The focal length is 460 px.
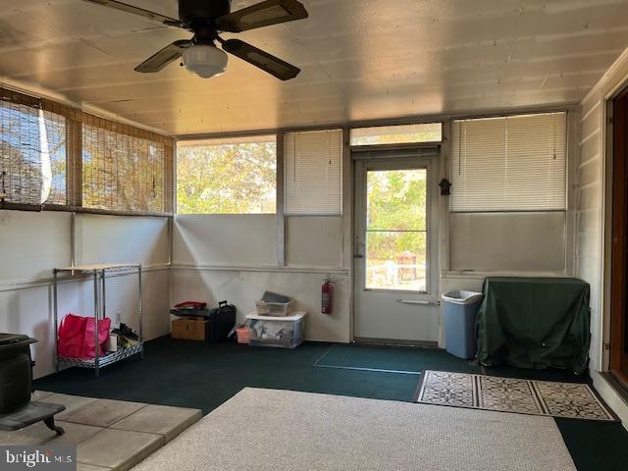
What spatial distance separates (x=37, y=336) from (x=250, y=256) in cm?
231

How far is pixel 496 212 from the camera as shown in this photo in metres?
4.61

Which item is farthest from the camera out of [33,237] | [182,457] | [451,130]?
[451,130]

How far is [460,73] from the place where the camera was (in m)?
3.39

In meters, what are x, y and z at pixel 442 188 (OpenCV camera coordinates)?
(1.32, -0.48, 4.71)

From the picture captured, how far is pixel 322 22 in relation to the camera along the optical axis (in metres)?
2.56

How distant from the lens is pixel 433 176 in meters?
4.91

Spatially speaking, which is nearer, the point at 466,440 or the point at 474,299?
the point at 466,440

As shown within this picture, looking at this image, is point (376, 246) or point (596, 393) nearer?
point (596, 393)

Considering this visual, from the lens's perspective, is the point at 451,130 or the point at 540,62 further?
the point at 451,130

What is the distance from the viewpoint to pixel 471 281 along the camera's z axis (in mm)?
4648

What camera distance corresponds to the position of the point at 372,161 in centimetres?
509

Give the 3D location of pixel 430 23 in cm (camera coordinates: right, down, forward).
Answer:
(65, -120, 256)

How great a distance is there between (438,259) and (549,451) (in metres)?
2.52

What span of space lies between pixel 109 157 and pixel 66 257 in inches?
43.8

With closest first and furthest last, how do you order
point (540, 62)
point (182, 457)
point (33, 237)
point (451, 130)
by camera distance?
1. point (182, 457)
2. point (540, 62)
3. point (33, 237)
4. point (451, 130)

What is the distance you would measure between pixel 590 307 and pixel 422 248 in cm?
166

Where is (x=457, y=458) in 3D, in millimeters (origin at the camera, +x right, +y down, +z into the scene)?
(771, 1197, 2443)

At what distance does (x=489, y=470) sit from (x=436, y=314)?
2.59 metres

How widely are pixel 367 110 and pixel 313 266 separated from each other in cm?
181

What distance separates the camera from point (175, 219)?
5.67m

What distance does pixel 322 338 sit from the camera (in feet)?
16.8

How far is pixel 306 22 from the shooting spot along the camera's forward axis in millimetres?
2562
